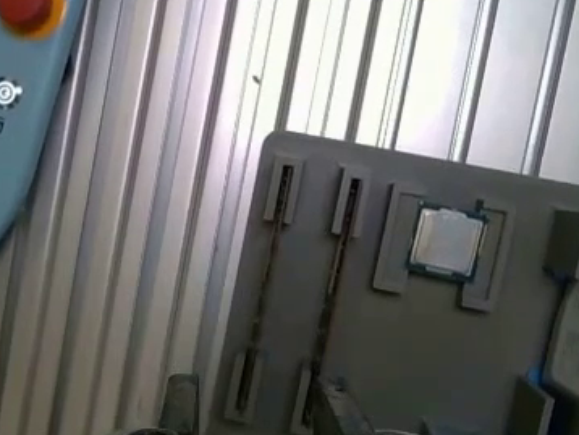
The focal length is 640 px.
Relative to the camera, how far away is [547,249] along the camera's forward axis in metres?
0.357

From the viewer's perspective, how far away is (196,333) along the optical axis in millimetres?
366

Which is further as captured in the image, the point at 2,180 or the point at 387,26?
the point at 387,26

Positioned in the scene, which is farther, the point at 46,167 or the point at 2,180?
the point at 46,167

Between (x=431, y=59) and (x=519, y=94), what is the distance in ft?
0.167

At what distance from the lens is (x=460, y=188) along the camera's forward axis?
354mm

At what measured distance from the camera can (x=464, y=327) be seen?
35.9 centimetres

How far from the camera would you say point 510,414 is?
362 millimetres

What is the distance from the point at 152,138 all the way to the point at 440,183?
16.0cm

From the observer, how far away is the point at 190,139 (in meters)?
0.360

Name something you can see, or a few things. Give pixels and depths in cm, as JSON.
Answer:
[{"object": "ram", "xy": [329, 298], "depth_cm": 35.2}, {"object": "slotted grey fixture", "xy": [418, 354], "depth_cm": 36.0}]

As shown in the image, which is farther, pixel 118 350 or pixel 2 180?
pixel 118 350

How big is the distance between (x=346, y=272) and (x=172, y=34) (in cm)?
16.5

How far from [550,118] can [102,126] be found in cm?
24.7

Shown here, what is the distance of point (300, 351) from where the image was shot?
1.175ft

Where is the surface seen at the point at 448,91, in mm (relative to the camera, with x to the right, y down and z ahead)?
(85, -69, 361)

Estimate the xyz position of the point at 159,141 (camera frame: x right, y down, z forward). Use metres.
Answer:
(-0.075, -0.044, 0.360)

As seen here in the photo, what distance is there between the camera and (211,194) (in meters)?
0.363
